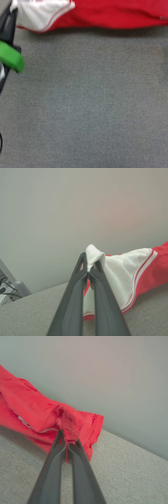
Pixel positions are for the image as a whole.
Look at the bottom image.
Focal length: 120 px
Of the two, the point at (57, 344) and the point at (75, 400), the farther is the point at (75, 400).
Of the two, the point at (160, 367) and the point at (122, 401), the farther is the point at (122, 401).
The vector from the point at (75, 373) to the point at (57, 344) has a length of 97 millimetres.
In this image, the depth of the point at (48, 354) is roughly 346 millimetres.
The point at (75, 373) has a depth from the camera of 353 millimetres.
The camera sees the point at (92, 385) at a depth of 355 millimetres.
